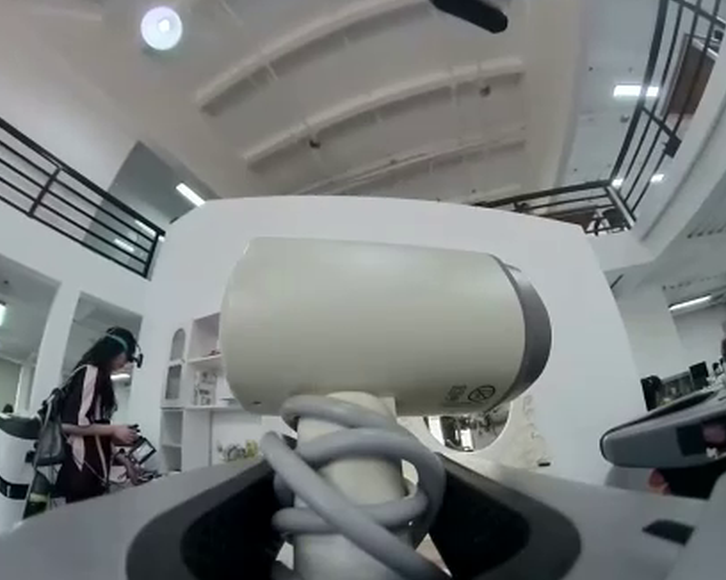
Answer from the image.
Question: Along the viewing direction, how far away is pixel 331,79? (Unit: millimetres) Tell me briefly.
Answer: Seen from the camera, pixel 331,79 lies at a depth of 4080 mm.

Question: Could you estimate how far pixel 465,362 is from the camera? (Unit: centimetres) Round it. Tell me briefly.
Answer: Pixel 465,362 has a depth from the camera of 9 cm.

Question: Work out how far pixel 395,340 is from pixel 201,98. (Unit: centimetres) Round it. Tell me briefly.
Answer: The distance from pixel 395,340 to pixel 201,98 is 590 cm.

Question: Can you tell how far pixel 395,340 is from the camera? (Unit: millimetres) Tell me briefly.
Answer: Pixel 395,340 lies at roughly 91 mm from the camera.

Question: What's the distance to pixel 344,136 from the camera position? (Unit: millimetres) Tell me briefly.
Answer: The z-distance from the camera to pixel 344,136 is 5034 mm.

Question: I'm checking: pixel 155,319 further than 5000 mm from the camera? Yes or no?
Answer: No.

